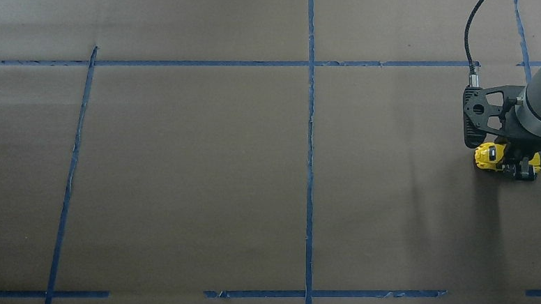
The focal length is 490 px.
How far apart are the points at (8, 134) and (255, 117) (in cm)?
42.7
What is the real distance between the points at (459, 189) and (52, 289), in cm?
66.9
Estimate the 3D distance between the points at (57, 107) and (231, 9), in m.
0.36
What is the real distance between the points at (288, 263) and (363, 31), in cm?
44.6
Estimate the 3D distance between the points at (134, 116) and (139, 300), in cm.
30.7
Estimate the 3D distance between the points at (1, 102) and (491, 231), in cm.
86.9
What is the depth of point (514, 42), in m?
0.92
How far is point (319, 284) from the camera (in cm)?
76.0
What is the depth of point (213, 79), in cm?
89.0
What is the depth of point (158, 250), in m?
0.78
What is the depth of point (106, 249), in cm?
77.8
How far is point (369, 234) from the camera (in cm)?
79.1
